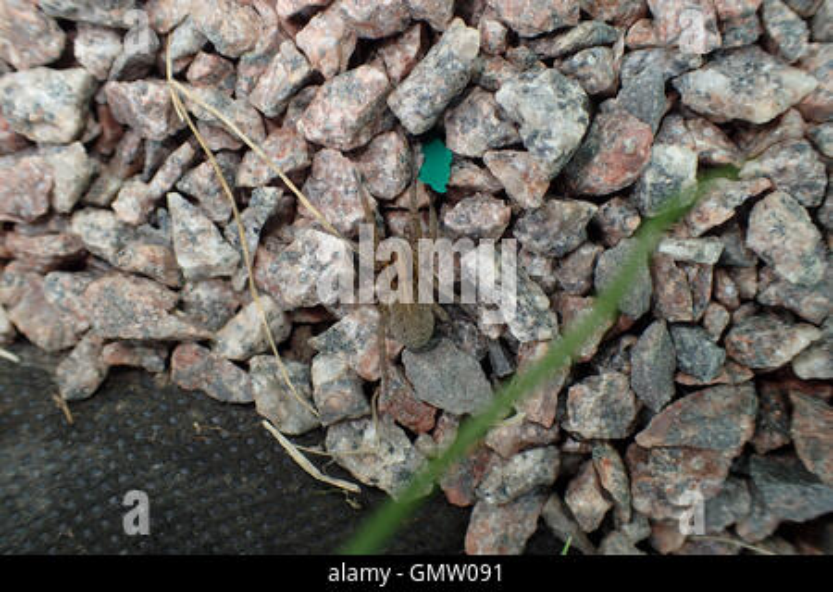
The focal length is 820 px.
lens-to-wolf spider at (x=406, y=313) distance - 14.6 centimetres.
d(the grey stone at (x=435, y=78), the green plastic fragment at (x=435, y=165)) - 1.7 centimetres.
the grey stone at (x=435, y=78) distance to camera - 14.0 centimetres.
